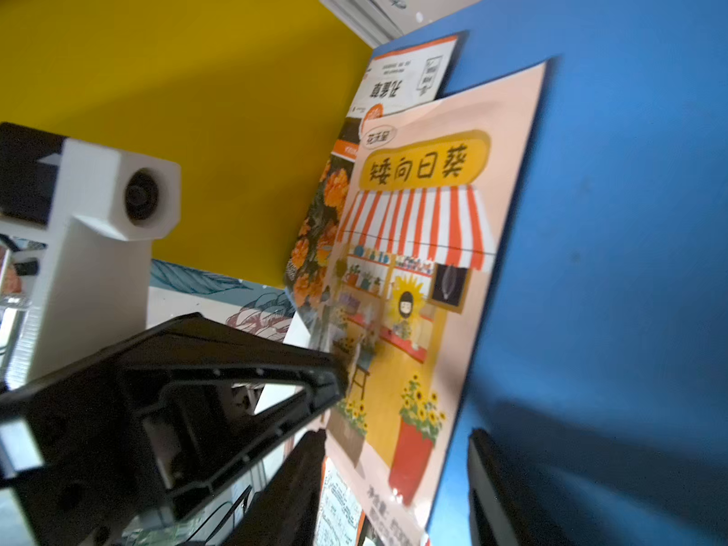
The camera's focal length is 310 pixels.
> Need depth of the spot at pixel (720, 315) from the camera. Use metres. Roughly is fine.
Approximately 0.06 metres.
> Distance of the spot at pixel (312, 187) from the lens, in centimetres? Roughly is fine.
26 centimetres, roughly.
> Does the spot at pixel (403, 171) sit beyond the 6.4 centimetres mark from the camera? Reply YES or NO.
YES
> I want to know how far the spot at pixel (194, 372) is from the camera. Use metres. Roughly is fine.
I'd say 0.12 metres.
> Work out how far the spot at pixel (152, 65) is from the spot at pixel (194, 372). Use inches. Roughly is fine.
Roughly 7 inches.
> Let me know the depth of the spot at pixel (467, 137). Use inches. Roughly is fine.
Its depth is about 5 inches.
